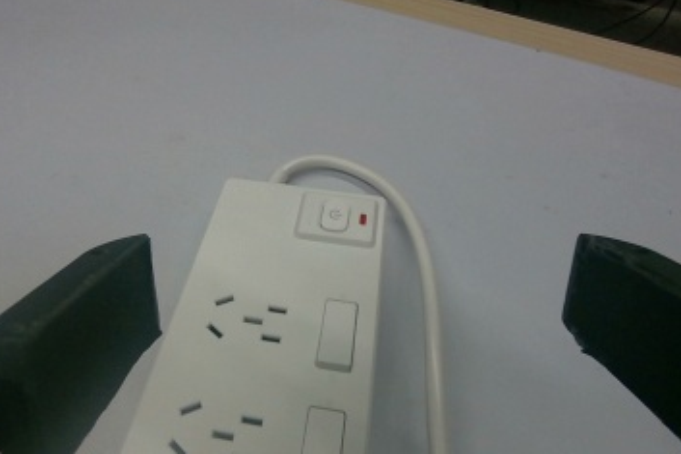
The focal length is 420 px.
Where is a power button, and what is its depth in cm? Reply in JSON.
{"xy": [332, 219], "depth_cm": 20.1}
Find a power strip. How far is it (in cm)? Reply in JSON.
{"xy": [272, 329], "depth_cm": 17.0}
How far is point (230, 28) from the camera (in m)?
0.357
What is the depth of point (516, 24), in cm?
37.6
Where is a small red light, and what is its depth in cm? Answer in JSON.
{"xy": [363, 221], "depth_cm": 20.1}
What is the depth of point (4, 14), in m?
0.371
